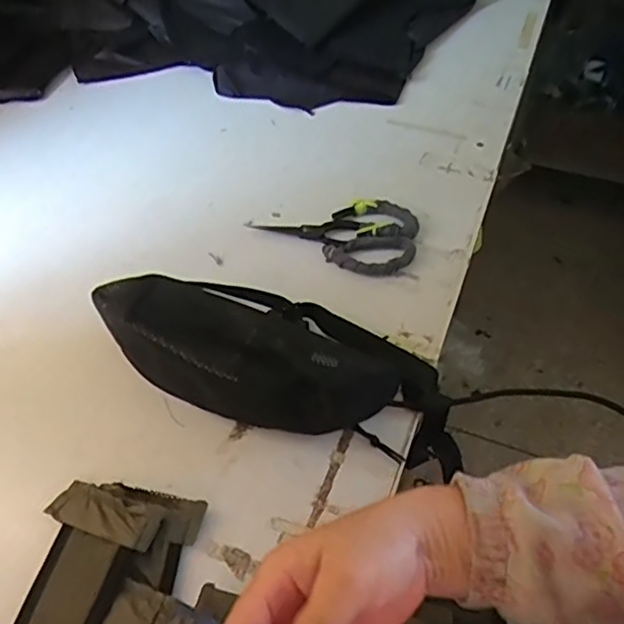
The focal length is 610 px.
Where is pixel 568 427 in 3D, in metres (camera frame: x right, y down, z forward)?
(0.521, 0.235, 1.243)

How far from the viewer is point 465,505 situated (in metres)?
0.35

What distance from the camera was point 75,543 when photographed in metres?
0.48

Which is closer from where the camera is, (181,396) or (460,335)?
(181,396)

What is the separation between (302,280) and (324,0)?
452 millimetres

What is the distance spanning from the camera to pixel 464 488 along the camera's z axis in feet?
1.20

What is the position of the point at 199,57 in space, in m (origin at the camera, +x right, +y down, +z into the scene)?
(-0.162, -0.364, 0.878)

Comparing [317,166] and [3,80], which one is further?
[3,80]

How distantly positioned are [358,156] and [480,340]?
79.2cm

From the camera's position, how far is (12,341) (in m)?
0.61

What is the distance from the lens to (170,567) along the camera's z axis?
470mm

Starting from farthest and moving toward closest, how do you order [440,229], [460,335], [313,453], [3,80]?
[460,335], [3,80], [440,229], [313,453]

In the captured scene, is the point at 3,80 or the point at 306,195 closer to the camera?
the point at 306,195

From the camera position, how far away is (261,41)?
85.4 centimetres

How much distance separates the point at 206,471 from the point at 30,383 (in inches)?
8.01

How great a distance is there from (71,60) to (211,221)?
0.36 metres

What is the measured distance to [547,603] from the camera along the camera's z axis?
1.125ft

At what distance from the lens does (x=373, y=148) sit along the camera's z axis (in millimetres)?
756

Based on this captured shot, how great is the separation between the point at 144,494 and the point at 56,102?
1.970 ft

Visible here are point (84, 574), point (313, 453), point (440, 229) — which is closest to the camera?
point (84, 574)

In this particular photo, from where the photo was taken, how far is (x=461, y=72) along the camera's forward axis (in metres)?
0.89

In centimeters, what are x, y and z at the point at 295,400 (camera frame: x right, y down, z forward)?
(-1.3, 7.2, 50.0)

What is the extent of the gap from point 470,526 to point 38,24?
3.007ft
